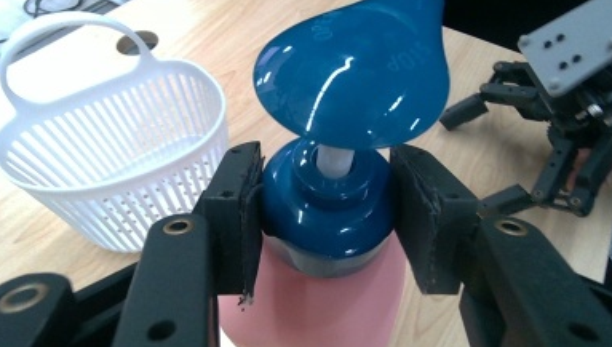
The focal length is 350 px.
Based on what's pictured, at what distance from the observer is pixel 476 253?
0.071 metres

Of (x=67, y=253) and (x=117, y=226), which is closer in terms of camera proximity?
(x=117, y=226)

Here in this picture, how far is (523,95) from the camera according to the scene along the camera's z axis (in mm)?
283

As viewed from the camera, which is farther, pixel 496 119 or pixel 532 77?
pixel 496 119

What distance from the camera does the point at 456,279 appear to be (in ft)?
0.266

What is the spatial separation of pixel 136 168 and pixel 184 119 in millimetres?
65

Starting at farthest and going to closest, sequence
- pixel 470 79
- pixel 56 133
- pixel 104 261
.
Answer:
pixel 470 79, pixel 104 261, pixel 56 133

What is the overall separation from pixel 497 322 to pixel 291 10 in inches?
18.53

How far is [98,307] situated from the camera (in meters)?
0.065

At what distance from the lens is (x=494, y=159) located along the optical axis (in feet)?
1.065

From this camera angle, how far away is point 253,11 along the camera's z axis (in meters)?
0.461

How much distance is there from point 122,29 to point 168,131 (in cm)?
9.7

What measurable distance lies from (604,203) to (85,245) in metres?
0.433

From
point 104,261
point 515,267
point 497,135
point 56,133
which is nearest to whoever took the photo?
point 515,267

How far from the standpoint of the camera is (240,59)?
0.403 m

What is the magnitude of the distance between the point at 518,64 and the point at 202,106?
0.265 metres

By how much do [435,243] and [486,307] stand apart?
0.052ft

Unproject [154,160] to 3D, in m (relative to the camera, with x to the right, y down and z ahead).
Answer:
(-0.137, -0.011, 0.311)

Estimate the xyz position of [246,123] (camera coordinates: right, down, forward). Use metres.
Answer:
(-0.059, -0.049, 0.345)

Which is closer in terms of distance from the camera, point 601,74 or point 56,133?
point 601,74

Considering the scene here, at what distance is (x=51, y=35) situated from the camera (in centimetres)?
149.3

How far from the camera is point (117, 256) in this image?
0.265m

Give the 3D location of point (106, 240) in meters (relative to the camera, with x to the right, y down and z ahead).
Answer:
(-0.140, 0.047, 0.240)
